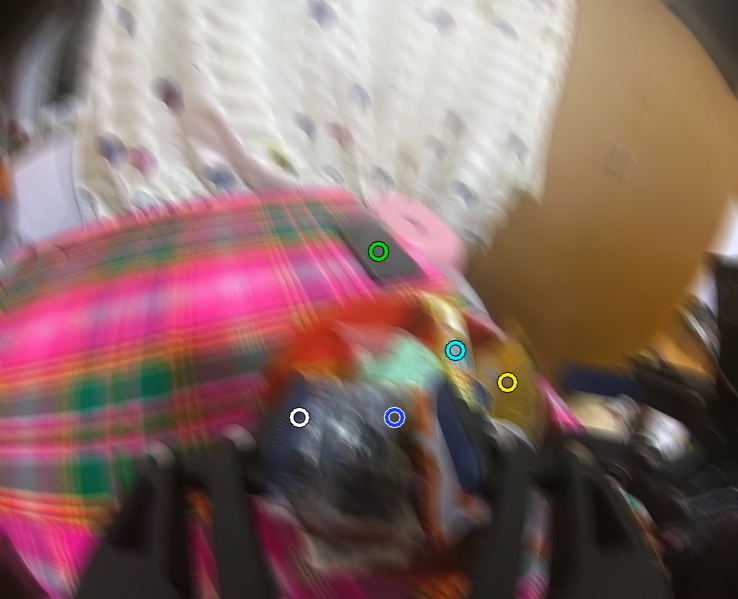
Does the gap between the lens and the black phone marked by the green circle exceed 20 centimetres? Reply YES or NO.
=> YES
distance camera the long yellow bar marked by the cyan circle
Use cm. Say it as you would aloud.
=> nineteen centimetres
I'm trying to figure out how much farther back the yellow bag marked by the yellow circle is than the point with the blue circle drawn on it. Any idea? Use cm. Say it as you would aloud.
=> five centimetres
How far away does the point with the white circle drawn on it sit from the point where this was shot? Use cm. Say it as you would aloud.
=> ten centimetres
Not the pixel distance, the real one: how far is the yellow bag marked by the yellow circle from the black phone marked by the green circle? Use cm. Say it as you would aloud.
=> twenty-six centimetres
